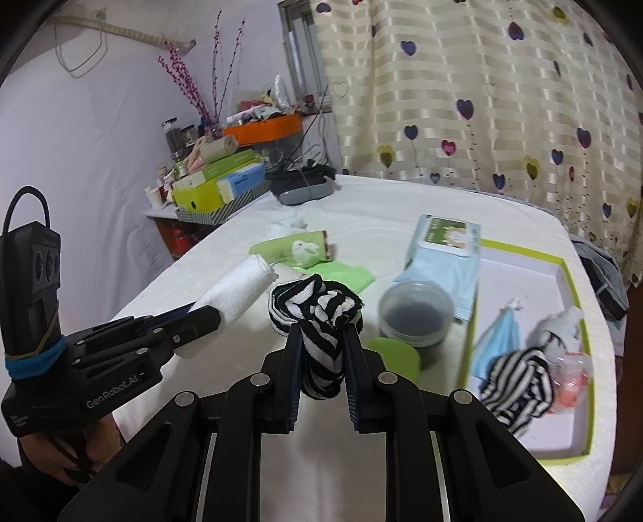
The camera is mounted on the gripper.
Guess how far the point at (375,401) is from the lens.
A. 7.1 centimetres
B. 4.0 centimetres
A
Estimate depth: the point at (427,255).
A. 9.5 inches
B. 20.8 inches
A
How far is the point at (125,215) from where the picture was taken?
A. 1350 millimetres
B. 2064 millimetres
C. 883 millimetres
C
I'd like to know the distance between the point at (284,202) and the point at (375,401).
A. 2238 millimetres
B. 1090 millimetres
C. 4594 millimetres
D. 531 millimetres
D
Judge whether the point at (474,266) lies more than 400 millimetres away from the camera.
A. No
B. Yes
A
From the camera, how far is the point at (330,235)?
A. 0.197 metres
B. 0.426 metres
B
